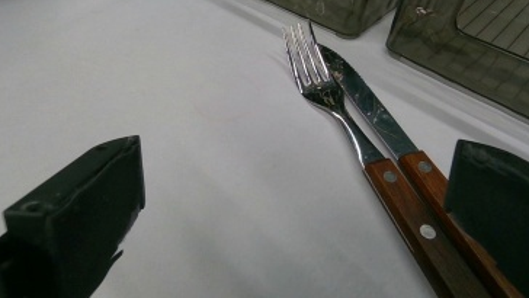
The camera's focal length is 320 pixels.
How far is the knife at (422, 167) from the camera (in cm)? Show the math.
True size: about 1.3 cm
Edge pixels: (408, 178), (432, 161)
Size in the image = sqrt((432 - 408)^2 + (178 - 161)^2) = 29 px
Depth = focal length * true size / size in the image = 320 * 1.3 / 29 = 14.3 cm
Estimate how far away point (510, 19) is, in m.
0.230
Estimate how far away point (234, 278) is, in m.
0.122
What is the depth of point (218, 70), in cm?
20.6
